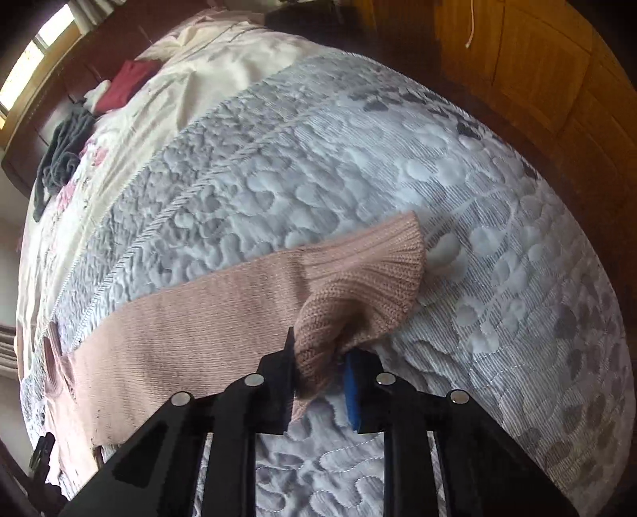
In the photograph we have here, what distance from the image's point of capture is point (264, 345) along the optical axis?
0.130 m

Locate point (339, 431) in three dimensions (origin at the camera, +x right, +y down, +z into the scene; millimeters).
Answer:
(11, 87, 111)

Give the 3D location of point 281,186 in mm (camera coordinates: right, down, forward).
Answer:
(-26, -60, 164)

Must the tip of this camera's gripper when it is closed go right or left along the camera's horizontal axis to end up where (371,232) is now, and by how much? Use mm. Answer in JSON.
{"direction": "right", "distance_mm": 28}

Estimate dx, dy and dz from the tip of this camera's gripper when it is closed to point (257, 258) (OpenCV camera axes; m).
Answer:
(-0.039, -0.044, 0.019)

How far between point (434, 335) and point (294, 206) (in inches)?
4.56

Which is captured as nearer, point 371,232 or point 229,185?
point 371,232

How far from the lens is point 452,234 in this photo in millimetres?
124

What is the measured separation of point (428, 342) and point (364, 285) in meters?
0.049

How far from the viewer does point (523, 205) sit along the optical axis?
11.2cm

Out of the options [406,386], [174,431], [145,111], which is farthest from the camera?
[145,111]

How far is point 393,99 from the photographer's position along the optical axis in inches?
6.35

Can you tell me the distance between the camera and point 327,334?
9.9 centimetres

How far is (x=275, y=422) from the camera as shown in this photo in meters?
0.066

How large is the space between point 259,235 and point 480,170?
0.508 ft

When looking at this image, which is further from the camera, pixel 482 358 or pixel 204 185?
pixel 204 185

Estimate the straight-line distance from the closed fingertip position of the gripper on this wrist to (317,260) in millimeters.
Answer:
43

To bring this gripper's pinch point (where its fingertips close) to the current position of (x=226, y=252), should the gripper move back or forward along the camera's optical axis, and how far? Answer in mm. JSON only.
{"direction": "forward", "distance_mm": 30}

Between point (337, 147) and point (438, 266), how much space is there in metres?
0.110

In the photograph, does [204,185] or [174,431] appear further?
[204,185]

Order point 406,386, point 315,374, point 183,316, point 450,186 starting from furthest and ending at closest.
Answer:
point 183,316 > point 450,186 > point 315,374 > point 406,386

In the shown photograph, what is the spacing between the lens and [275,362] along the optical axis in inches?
3.62

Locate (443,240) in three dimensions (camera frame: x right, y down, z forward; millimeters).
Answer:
(71, -17, 126)

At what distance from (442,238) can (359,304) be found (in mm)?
65

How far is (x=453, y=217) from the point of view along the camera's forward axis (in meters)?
0.125

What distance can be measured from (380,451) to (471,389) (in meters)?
0.059

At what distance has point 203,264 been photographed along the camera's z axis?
0.161 m
